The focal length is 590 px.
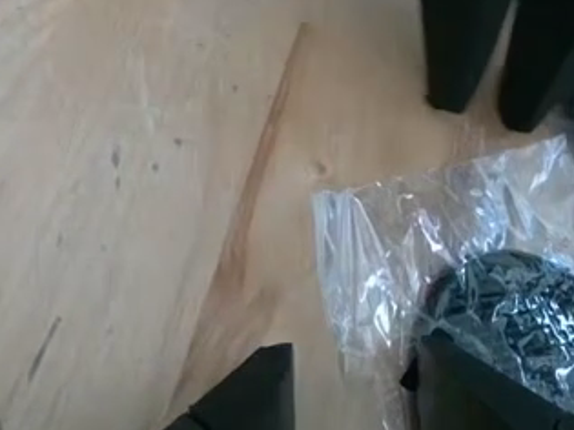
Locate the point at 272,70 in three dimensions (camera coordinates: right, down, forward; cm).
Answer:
(-0.3, -3.4, 14.0)

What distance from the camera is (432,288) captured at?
132mm

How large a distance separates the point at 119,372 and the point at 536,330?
0.308 feet

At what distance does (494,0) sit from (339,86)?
0.042m

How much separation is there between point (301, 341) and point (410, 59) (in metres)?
0.094

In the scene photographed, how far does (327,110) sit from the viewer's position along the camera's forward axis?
14.4 centimetres

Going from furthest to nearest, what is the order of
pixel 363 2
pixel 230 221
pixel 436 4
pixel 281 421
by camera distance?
pixel 363 2 > pixel 436 4 > pixel 230 221 > pixel 281 421

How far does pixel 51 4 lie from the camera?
115 millimetres

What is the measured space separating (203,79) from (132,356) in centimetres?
6.2

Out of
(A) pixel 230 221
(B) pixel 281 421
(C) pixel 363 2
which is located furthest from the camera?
(C) pixel 363 2

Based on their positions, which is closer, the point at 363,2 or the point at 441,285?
the point at 441,285

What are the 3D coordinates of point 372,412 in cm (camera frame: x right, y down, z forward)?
(1.7, 3.9, 11.4)

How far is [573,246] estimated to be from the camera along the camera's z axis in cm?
16.2

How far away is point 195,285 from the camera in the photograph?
0.104 metres

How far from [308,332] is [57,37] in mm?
73

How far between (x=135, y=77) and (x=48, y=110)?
1.9 cm

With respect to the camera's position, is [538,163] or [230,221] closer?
[230,221]

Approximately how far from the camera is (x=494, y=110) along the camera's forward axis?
6.68 inches

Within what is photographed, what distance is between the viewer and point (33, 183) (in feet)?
0.322

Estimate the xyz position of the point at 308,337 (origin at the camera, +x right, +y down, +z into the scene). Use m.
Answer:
(0.004, 0.024, 0.114)

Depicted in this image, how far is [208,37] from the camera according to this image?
0.436ft

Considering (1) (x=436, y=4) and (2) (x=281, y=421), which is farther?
(1) (x=436, y=4)

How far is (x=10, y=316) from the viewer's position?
3.45 inches
